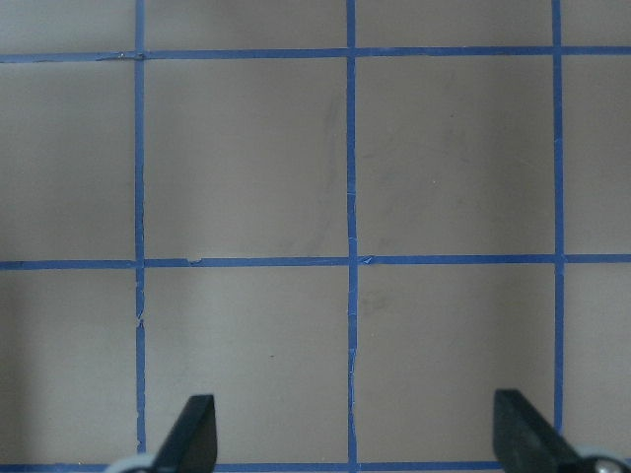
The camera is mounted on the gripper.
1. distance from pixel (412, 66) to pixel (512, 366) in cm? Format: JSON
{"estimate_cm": 36.0}
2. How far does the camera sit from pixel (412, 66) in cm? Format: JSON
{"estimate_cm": 51.9}
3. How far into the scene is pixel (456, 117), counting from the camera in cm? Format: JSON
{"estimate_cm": 52.0}
